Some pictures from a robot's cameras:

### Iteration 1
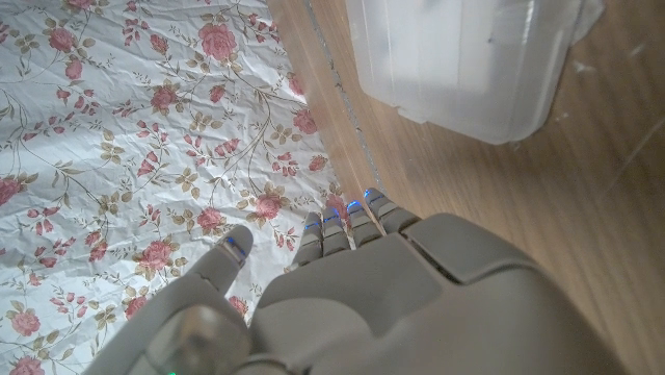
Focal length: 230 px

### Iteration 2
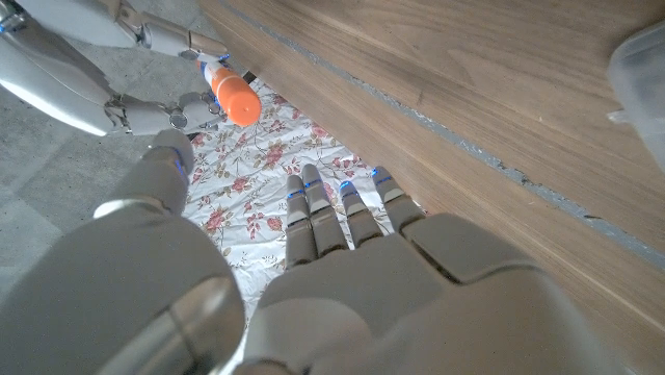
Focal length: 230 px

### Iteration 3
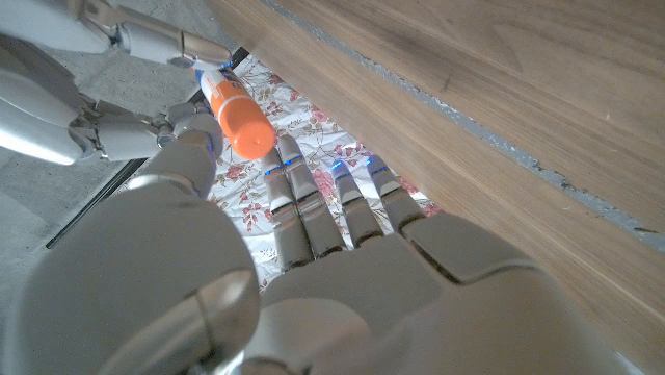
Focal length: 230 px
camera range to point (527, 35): 0.155 m
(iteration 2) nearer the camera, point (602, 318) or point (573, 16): point (573, 16)
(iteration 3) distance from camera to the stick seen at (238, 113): 0.141 m
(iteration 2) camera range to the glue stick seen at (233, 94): 0.174 m
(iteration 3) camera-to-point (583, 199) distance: 0.213 m
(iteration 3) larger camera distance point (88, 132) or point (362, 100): point (362, 100)
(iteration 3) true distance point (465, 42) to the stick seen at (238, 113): 0.186 m
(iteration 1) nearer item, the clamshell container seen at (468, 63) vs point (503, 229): the clamshell container seen at (468, 63)
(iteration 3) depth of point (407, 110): 0.317 m
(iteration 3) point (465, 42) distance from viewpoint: 0.189 m
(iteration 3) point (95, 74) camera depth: 0.672 m
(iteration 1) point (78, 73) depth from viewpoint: 0.510 m
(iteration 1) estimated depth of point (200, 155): 0.508 m
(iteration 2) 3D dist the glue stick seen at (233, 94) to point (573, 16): 0.216 m
